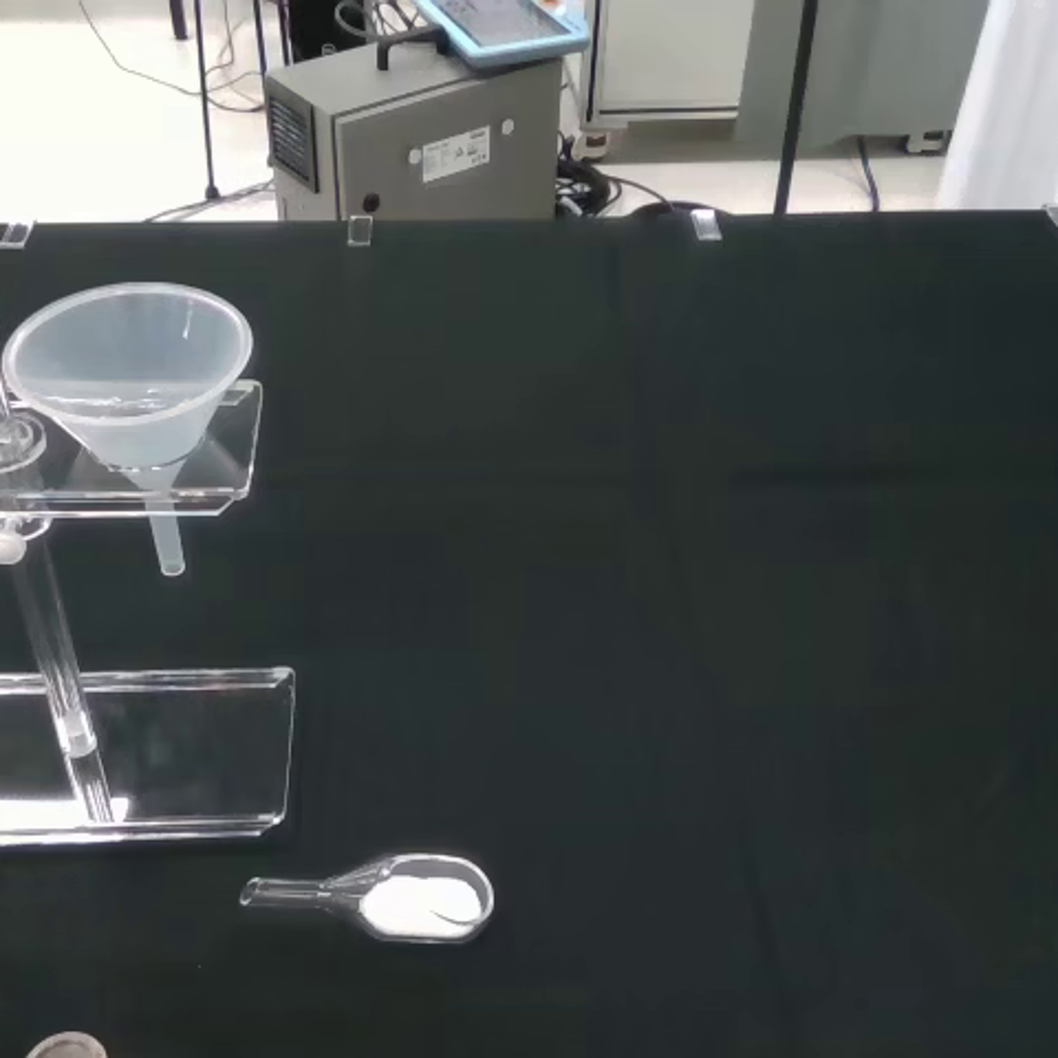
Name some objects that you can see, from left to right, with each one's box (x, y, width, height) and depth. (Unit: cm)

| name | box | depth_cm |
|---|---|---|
| clear scoop | [2, 284, 251, 291] | 52.0 |
| clear scoop | [240, 853, 254, 90] | 57.1 |
| gray metal box | [264, 44, 298, 176] | 181.2 |
| white powder | [359, 875, 124, 64] | 56.9 |

